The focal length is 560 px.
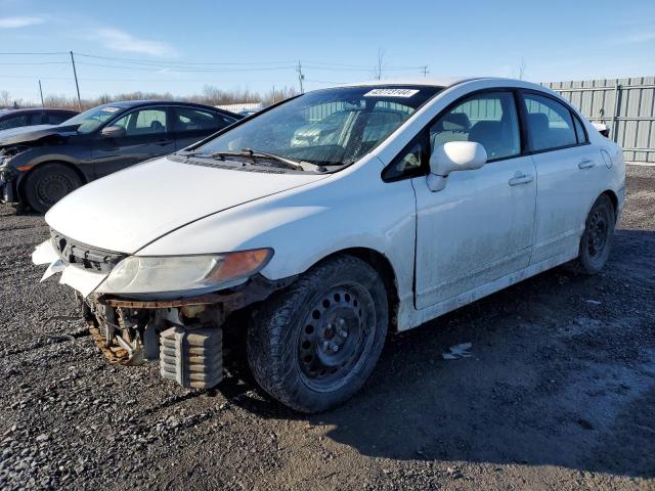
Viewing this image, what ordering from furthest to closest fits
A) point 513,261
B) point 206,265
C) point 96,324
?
point 513,261, point 96,324, point 206,265

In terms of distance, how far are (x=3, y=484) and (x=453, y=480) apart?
1.93 m

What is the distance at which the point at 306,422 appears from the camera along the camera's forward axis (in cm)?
284

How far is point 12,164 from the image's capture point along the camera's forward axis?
788 cm

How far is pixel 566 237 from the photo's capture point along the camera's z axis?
4457 millimetres

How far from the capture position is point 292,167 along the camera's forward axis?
125 inches

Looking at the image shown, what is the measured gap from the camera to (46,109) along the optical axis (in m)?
12.6

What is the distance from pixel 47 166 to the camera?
26.8 ft

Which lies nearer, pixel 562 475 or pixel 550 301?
pixel 562 475

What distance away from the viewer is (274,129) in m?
3.84

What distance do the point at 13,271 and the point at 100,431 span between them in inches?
133

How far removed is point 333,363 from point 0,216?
7.46m

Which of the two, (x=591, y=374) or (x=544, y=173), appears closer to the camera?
(x=591, y=374)

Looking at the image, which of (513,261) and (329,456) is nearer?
(329,456)

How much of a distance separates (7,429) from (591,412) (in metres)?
2.98

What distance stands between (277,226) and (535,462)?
1.60 meters

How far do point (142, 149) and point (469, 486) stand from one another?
7.63 meters

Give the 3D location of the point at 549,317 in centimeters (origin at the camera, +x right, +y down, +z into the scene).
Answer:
(167, 54, 420)

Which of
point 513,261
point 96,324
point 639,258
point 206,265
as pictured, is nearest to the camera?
point 206,265

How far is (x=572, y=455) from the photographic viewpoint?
2590 mm

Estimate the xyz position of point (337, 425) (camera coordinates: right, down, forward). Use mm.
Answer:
(49, 911, 2826)

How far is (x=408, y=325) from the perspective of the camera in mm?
3242

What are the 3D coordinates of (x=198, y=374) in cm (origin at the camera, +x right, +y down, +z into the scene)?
(-57, 57, 245)
